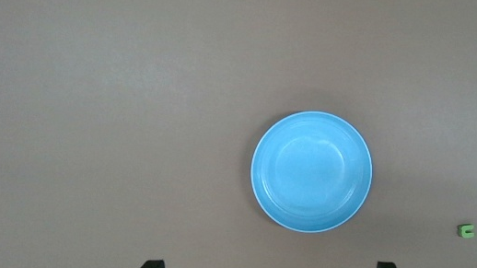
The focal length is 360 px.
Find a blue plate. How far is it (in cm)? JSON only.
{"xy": [312, 170], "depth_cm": 60.5}
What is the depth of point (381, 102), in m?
0.616
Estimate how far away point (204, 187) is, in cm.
59.1
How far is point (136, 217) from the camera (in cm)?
58.2
